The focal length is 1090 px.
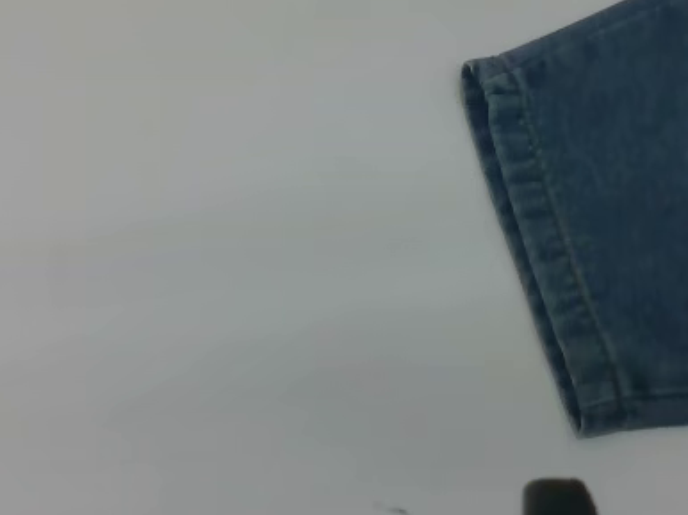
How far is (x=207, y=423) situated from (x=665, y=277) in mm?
174

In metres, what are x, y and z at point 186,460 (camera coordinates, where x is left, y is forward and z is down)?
(0.055, 0.386, 0.071)

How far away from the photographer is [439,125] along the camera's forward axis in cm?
43.1

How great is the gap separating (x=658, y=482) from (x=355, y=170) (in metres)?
0.164

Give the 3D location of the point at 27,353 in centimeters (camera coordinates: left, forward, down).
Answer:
(11.4, 40.8, 3.5)

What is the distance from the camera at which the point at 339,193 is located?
16.69 inches

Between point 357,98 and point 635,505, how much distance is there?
0.625 feet

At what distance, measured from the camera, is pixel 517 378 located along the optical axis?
38.8cm

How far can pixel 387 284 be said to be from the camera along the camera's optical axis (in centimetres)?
40.9

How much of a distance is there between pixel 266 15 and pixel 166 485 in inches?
7.64

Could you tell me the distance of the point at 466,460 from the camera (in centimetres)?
37.4

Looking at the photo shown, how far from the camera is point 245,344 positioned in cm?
40.4

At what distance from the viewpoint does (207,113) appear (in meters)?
0.442

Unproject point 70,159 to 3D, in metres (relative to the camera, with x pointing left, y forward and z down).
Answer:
(0.105, 0.439, -0.038)

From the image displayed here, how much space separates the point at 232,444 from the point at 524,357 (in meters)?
0.109

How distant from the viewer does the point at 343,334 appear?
1.319ft

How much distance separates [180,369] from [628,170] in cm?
18.5

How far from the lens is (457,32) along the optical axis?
44.5 centimetres
